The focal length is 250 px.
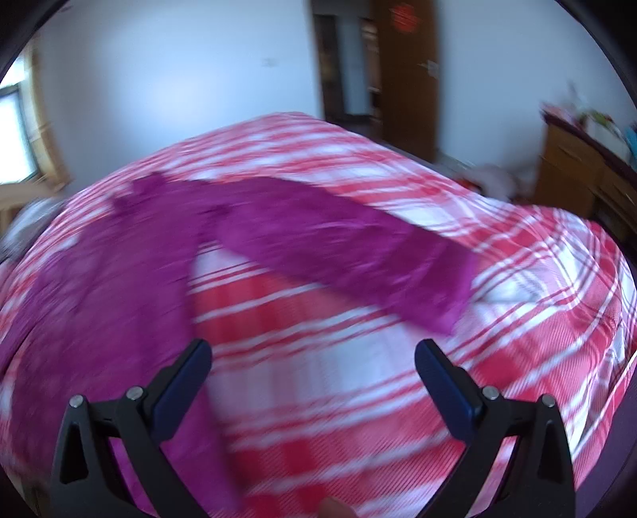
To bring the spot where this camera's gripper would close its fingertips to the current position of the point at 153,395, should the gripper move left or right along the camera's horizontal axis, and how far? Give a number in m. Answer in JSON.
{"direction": "left", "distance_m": 0.054}

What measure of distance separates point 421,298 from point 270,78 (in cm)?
236.6

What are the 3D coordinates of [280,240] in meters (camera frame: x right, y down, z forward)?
(-0.031, -0.031, 0.245)

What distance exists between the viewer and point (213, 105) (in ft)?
5.521

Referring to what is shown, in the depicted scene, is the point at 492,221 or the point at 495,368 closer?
the point at 495,368

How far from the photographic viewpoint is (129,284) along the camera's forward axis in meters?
0.224

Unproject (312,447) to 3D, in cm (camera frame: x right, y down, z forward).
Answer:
(0.1, 10.6, 12.0)

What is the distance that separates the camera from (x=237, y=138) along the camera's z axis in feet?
2.299

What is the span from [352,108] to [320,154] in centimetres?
329.9

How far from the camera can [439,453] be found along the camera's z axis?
3.99 inches

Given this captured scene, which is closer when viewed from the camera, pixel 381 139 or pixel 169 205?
pixel 169 205

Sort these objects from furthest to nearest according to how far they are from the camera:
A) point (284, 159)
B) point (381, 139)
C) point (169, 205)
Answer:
point (381, 139), point (284, 159), point (169, 205)

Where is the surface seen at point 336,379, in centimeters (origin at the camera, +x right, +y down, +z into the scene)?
(1.6, 7.1, 15.0)

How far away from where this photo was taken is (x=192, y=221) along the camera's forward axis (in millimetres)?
291

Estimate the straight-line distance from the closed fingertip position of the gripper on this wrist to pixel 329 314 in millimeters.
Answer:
58

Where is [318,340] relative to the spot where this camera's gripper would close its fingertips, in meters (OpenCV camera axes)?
(0.004, 0.014, 0.043)

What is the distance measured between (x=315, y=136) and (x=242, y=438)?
0.620m

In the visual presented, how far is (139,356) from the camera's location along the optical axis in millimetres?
168

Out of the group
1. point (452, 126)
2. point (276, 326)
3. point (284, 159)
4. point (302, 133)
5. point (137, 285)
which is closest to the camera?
point (276, 326)

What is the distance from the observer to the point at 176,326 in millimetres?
187

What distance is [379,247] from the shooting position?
0.206m

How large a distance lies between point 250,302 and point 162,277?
11.0cm

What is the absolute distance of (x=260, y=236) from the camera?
10.13 inches

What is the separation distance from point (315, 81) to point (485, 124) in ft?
5.094

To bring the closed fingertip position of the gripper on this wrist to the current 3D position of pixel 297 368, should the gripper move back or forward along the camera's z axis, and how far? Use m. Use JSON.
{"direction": "forward", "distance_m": 0.030}

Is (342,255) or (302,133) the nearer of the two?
(342,255)

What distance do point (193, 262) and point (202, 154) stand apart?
570mm
